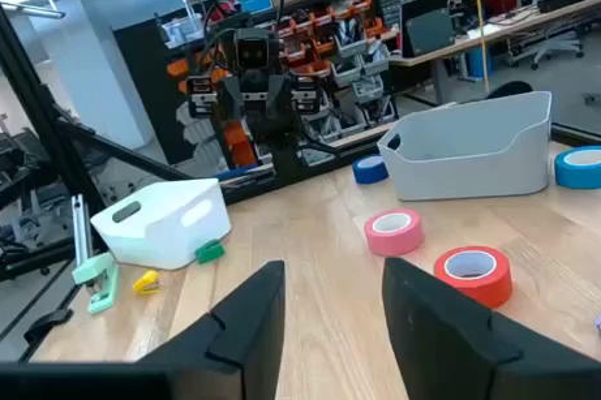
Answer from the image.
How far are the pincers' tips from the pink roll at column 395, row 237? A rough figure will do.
Roughly 35 cm.
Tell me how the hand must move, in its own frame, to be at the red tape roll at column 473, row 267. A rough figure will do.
14 cm right, 12 cm down and 22 cm forward.
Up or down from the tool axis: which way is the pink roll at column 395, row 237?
Down.
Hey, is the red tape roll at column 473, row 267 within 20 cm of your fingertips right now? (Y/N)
N.
